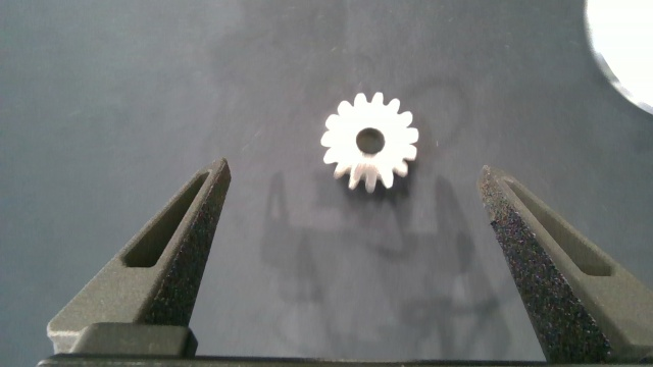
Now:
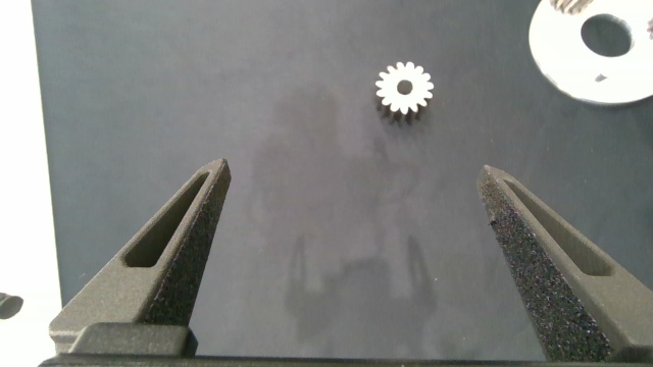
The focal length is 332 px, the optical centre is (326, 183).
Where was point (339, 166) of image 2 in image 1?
[282, 256]
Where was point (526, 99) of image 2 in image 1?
[575, 122]
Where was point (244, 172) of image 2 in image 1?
hidden
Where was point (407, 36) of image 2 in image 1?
[374, 20]
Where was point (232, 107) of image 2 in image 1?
[109, 172]
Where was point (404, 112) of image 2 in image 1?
[371, 188]
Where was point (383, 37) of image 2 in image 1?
[332, 26]
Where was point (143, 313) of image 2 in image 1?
on the gripper
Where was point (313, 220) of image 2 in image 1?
[254, 336]
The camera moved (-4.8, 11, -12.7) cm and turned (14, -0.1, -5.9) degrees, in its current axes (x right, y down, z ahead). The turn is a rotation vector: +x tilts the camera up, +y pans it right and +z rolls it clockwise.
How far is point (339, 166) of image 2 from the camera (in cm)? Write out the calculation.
In image 1: (282, 256)
Lens distortion: small
With the camera's turn undone = (282, 256) rotated by (-14, 0.1, 5.9) degrees = (266, 342)
Shift in y = 342 − 166 = 176 px
Pixels from centre = 342 − 183 = 159 px
Depth = (focal length × move down − pixels from centre × move ahead) / shift = (332 × 11 − 159 × (-12.7)) / 176 = (3652 − (-2019.3)) / 176 = 5671.3 / 176 = 32.2 cm
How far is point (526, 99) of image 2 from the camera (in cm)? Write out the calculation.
In image 1: (575, 122)
Lens distortion: small
With the camera's turn undone = (575, 122) rotated by (-14, 0.1, 5.9) degrees = (575, 229)
Shift in y = 229 − 99 = 130 px
Pixels from centre = 229 − 183 = 46 px
Depth = (focal length × move down − pixels from centre × move ahead) / shift = (332 × 11 − 46 × (-12.7)) / 130 = (3652 − (-584.2)) / 130 = 4236.2 / 130 = 32.6 cm
